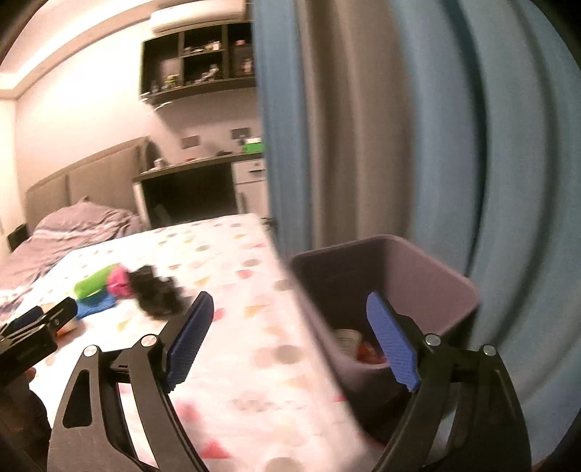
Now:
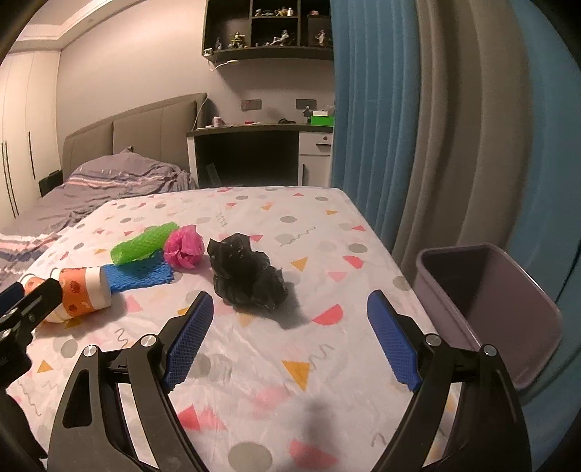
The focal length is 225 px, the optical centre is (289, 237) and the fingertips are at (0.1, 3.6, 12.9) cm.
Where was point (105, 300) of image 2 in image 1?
[73, 324]
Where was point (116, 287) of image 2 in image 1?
[79, 314]
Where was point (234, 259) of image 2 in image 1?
[146, 285]
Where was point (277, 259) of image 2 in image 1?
[185, 281]
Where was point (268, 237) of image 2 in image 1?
[184, 265]
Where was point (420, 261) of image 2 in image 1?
[290, 264]
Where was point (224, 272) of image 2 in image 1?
[139, 295]
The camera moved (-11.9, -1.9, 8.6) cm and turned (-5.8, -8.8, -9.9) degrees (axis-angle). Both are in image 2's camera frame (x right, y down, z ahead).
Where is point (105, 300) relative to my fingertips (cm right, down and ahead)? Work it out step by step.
Match in image 1: (73, 324)
Lens distortion: too large to triangulate
Estimated depth ≈ 19.4 cm
Right of the camera ≈ -22.1 cm
Down from the camera ≈ 7.5 cm
From the fingertips = (right, down, depth) - fingertips = (-22.1, 7.5, 19.4) - (0.1, 3.6, 12.9) = (-22.2, 3.9, 6.5) cm
Between the fingers? no
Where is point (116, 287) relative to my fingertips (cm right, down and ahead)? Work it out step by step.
Match in image 1: (79, 314)
Lens distortion: too large to triangulate
Estimated depth ≈ 23.6 cm
Right of the camera ≈ -24.0 cm
Down from the camera ≈ 6.8 cm
From the fingertips = (right, down, depth) - fingertips = (-24.0, 6.8, 23.6) - (0.1, 3.6, 12.9) = (-24.1, 3.2, 10.7) cm
Between the fingers? no
